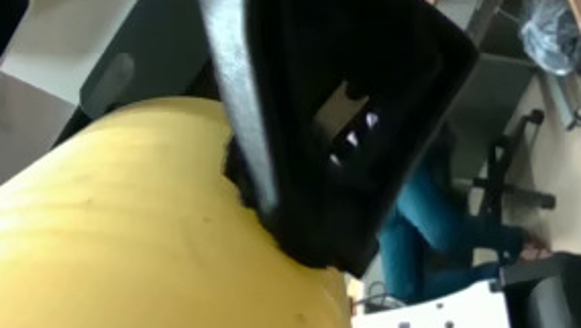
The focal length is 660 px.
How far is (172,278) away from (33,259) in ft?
0.05

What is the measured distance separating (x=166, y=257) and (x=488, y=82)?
9.679 ft

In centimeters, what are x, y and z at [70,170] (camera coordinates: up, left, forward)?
(-0.1, 3.2, 10.2)

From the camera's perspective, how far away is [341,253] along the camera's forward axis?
9.7 centimetres

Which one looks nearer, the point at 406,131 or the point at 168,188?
the point at 168,188

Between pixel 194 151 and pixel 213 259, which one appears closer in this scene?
pixel 213 259

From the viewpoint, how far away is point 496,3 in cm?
241.8

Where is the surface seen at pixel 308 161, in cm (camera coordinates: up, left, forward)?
(0.0, -0.3, 10.6)

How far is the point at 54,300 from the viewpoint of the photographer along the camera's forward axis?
7.1 cm

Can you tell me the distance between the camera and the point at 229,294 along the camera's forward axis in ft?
0.27

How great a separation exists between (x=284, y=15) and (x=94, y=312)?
0.212ft

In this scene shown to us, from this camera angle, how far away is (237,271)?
86 mm

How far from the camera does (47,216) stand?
87mm

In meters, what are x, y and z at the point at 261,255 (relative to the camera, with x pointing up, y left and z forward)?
(-0.013, 0.004, 0.092)

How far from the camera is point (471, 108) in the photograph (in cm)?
295.4

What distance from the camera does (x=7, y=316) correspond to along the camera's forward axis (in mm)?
68

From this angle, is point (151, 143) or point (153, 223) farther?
point (151, 143)

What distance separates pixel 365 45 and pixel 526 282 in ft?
1.01

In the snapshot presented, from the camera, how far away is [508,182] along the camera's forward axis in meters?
3.03

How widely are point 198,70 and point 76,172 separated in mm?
59
